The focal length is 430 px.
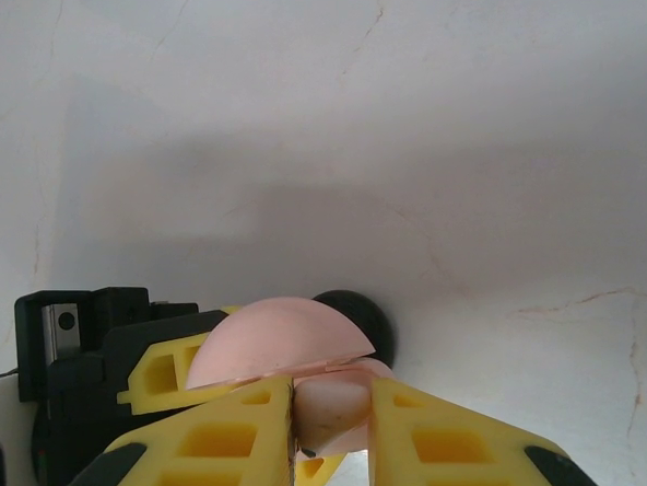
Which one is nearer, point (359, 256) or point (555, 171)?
point (555, 171)

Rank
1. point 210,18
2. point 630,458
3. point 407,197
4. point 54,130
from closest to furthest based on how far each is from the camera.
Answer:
point 630,458 → point 407,197 → point 210,18 → point 54,130

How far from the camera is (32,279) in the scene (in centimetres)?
41.1

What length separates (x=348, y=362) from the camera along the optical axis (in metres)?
0.101

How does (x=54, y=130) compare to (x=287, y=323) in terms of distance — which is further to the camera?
(x=54, y=130)

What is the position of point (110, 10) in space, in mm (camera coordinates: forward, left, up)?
(365, 182, 199)

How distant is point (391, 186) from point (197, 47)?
7.25 inches

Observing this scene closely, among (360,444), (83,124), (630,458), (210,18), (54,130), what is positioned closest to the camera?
(360,444)

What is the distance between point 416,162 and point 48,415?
167 millimetres

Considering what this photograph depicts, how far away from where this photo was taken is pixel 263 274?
0.238 meters

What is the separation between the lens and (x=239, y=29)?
267mm

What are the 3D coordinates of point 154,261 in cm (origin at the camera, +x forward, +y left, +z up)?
(29.8, 11.7, -1.3)

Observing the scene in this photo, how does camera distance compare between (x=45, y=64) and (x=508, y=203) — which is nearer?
(x=508, y=203)

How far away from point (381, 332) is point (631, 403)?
89 mm

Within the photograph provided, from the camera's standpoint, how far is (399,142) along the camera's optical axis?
7.72 inches

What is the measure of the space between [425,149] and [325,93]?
0.221ft

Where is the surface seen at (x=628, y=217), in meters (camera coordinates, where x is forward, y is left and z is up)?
(0.144, -0.104, 0.009)

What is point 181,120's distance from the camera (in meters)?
0.293

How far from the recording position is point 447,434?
6.9cm

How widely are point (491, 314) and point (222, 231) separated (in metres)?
0.161

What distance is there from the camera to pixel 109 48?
360mm

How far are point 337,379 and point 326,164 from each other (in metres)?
0.146

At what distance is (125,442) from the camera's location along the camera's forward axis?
6.4 centimetres
